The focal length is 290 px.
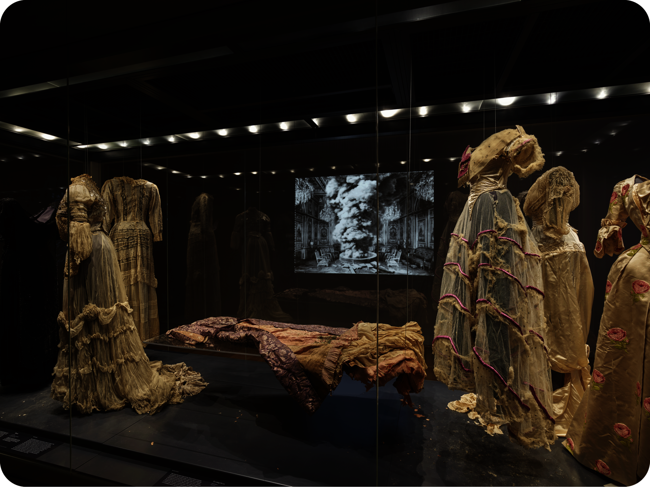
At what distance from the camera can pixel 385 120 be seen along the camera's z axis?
5.45ft

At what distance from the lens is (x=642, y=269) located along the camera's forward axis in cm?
129

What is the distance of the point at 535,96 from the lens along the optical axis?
4.78 feet

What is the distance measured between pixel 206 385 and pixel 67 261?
3.91 feet

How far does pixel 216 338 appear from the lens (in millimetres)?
1875

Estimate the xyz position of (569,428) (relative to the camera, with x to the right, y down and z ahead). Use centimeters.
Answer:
(131, 99, 157)

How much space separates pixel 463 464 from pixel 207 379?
1.69 metres

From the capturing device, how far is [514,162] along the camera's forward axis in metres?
1.33

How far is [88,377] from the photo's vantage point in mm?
1973

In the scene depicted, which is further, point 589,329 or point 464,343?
point 589,329

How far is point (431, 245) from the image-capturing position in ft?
5.97

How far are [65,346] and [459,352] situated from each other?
8.05 feet

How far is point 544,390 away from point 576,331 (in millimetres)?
624

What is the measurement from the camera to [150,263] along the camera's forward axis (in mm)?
2072

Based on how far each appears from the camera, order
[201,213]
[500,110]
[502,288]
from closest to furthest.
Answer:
[502,288] < [500,110] < [201,213]

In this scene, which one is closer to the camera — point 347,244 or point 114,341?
point 347,244

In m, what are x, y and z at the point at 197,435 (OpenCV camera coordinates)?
(-0.73, 1.11, 1.69)

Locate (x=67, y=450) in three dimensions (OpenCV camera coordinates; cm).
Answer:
(-142, 114, 161)

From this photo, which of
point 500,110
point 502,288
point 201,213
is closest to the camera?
point 502,288

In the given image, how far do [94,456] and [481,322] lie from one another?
211cm

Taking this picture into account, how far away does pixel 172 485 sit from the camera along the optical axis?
4.56 feet

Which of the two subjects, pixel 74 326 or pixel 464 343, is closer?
pixel 464 343

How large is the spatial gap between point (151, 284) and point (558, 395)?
2.70m
